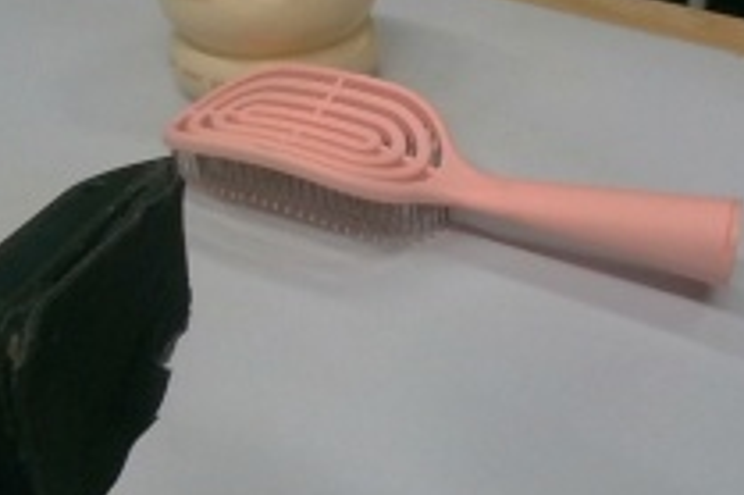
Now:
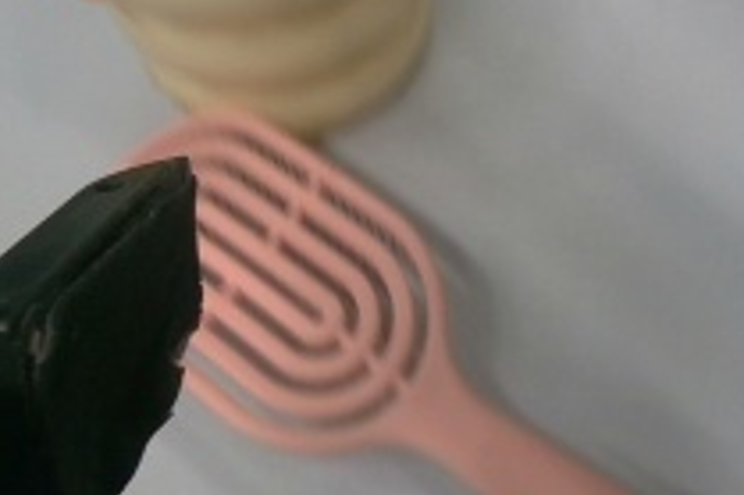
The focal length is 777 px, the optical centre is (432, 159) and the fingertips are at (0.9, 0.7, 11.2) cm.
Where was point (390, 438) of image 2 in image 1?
[432, 189]
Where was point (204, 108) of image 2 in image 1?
[241, 74]
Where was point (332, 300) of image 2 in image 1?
[371, 132]
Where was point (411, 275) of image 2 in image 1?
[423, 117]
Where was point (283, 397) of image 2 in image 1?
[353, 171]
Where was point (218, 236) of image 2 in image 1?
[278, 115]
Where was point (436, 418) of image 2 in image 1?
[459, 182]
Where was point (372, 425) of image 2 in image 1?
[414, 183]
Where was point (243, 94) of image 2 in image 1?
[265, 60]
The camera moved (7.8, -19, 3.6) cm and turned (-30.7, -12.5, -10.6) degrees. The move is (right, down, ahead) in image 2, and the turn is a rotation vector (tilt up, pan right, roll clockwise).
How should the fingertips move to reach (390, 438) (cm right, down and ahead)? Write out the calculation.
Match in image 1: (432, 189)
Lens distortion: small
Without the rotation = (432, 189) rotated by (30.7, 12.5, 10.6) degrees = (657, -250)
Shift in y = -250 - 438 = -688 px
Pixels from centre = -250 - 159 = -409 px
Depth = (focal length * move down - pixels from centre * move ahead) / shift = (777 * (-19) - (-409) * 3.6) / (-688) = (-14763 - (-1472.4)) / (-688) = -13290.6 / (-688) = 19.3 cm
Right of the camera = (x - centre x) * depth / focal length = (390 - 432) * 19.3 / 777 = -1.0 cm
Down from the camera = (y - centre y) * depth / focal length = (438 - 159) * 19.3 / 777 = 6.9 cm
From the fingertips = (right, down, depth) - fingertips = (-1.0, 6.9, 19.3) - (0.9, 0.7, 11.2) = (-1.9, 6.2, 8.1) cm
If I closed now, would that point be between the fingertips? no
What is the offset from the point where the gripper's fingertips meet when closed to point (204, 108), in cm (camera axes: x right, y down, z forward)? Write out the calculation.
Match in image 1: (241, 74)
Lens distortion: small
Without the rotation = (241, 74) rotated by (30.7, 12.5, 10.6) degrees = (460, -441)
Shift in y = -441 - 108 = -549 px
Pixels from centre = -441 - 159 = -600 px
Depth = (focal length * move down - pixels from centre * move ahead) / shift = (777 * (-19) - (-600) * 3.6) / (-549) = (-14763 - (-2160)) / (-549) = -12603 / (-549) = 23.0 cm
Right of the camera = (x - centre x) * depth / focal length = (204 - 432) * 23.0 / 777 = -6.7 cm
Down from the camera = (y - centre y) * depth / focal length = (108 - 159) * 23.0 / 777 = -1.5 cm
From the fingertips = (right, down, depth) - fingertips = (-6.7, -1.5, 23.0) - (0.9, 0.7, 11.2) = (-7.6, -2.2, 11.8) cm
If I closed now, would that point be between the fingertips? no
